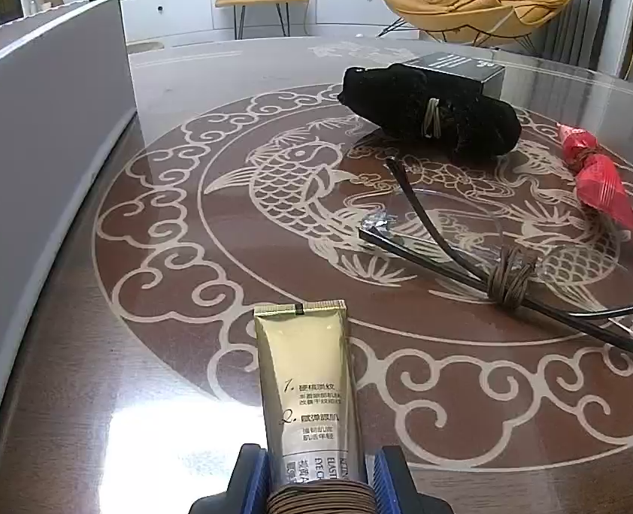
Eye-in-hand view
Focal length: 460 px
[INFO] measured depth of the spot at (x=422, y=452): 4.9 inches
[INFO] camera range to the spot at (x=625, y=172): 11.2 inches
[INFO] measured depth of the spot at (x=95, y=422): 5.2 inches
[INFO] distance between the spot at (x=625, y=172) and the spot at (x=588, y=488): 10.3 inches
